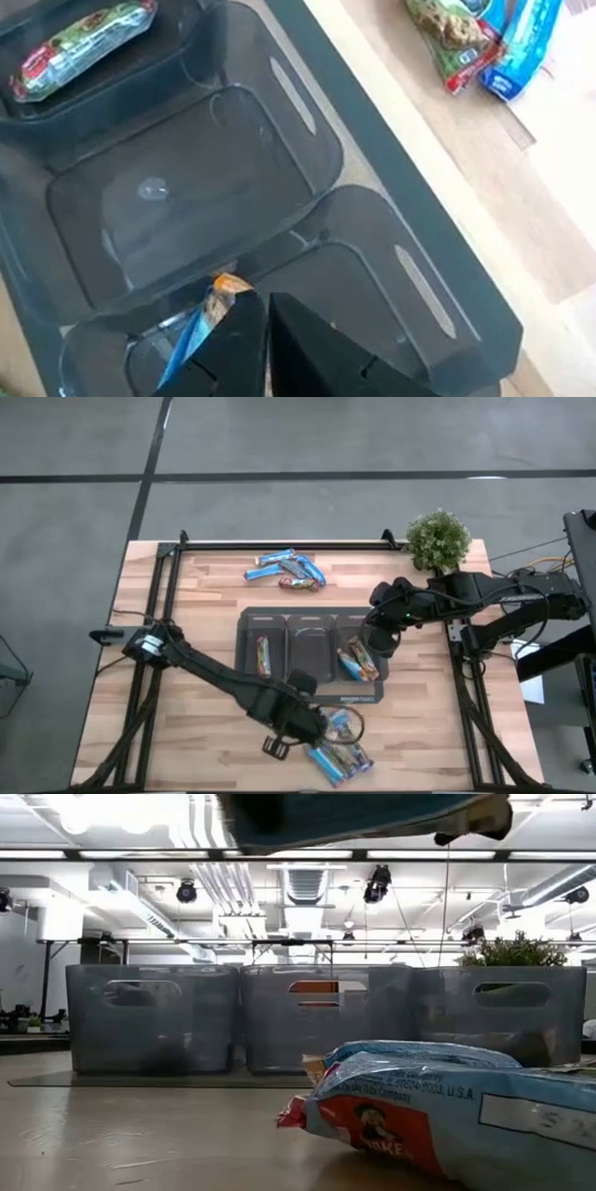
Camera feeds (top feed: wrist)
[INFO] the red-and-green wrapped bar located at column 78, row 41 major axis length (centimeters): 12.2
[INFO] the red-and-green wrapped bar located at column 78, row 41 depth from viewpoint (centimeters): 38.2
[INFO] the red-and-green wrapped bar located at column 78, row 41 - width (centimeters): 3.6
